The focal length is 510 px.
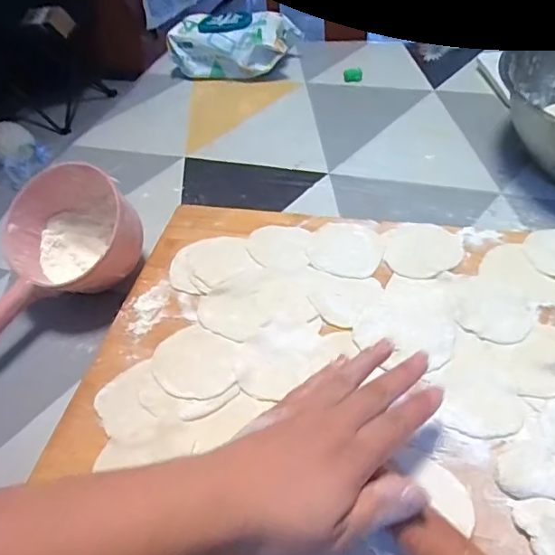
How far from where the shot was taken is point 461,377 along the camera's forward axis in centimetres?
36.9

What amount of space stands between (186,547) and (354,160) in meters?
0.468

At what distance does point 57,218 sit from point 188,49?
1.334ft

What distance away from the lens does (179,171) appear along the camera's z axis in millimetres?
622

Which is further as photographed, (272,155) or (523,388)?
(272,155)

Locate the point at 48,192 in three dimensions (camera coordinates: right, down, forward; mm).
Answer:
(-214, -80, 474)

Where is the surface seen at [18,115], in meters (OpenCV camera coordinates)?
(-1.057, -0.662, 2.073)

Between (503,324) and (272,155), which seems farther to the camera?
(272,155)

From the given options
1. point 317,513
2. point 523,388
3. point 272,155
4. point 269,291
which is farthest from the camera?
point 272,155

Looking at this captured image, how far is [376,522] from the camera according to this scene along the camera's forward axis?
0.889ft

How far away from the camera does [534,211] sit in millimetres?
513

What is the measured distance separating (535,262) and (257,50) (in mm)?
508

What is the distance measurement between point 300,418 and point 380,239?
0.738 ft

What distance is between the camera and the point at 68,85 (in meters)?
2.116

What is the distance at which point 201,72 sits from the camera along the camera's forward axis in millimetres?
787

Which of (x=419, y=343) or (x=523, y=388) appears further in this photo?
(x=419, y=343)

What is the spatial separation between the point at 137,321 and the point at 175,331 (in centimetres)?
3.7

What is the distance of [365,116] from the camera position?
2.213 feet

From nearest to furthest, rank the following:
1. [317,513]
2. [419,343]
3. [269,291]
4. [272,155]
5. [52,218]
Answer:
[317,513]
[419,343]
[269,291]
[52,218]
[272,155]

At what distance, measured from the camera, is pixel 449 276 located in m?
0.434

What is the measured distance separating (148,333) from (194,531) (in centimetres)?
21.2

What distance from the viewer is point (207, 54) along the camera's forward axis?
77.1 cm

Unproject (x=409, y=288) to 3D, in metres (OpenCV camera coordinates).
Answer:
(0.112, 0.010, 0.430)
